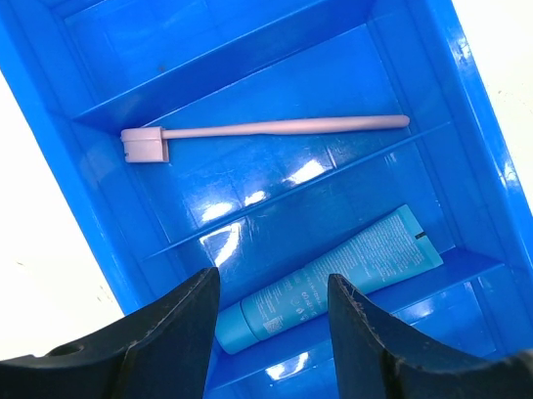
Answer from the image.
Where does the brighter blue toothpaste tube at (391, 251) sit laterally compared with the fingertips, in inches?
Right: 2.9 inches

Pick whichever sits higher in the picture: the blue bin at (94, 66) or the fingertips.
The blue bin at (94, 66)

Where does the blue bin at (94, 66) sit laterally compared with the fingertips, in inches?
Left: 4.8 inches

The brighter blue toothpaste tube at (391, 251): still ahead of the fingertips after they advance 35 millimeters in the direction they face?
Yep

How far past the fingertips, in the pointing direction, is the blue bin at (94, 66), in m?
0.160 meters

